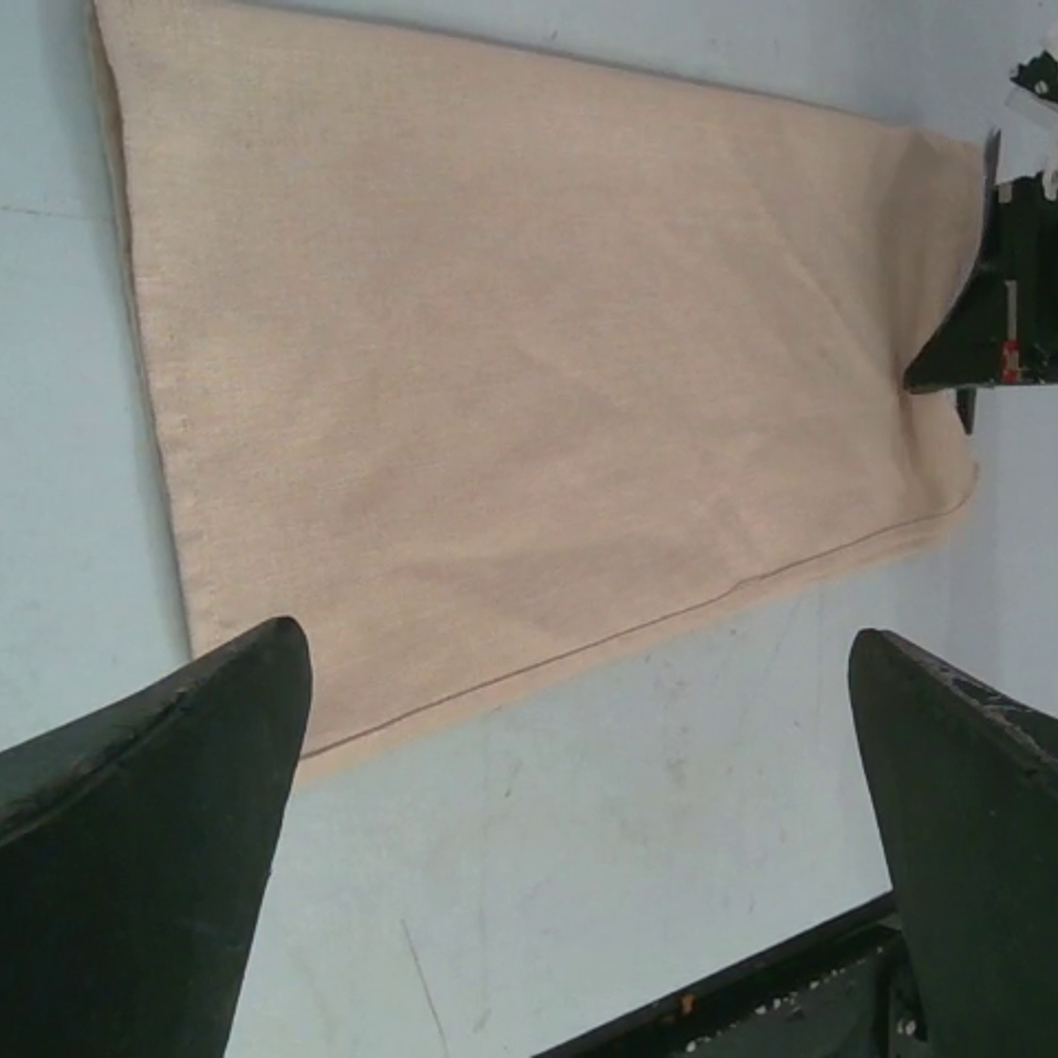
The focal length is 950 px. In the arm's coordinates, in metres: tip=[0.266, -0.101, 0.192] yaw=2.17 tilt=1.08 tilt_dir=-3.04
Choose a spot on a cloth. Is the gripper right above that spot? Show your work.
Cloth: at (541, 287)
Going straight down, the gripper lands at: (176, 599)
Error right in the picture ≈ 0.142 m
Error up in the picture ≈ 0.120 m
Picture right, in the arm's axes = (cos(yaw), sin(yaw)) = (cos(2.17), sin(2.17)) = (-0.564, 0.826)
Picture up, in the arm's axes = (-sin(yaw), cos(yaw)) = (-0.826, -0.564)
Move = error right × picture right + error up × picture up = 0.142 × (-0.564, 0.826) + 0.120 × (-0.826, -0.564) = (-0.179, 0.050) m
Target = tip + move = (0.266, -0.101) + (-0.179, 0.050) = (0.087, -0.051) m
Distance to move = √((-0.179)² + 0.050²) = 0.186 m
Lined up (within 0.02 m)? 0.186 ≥ 0.02, so no
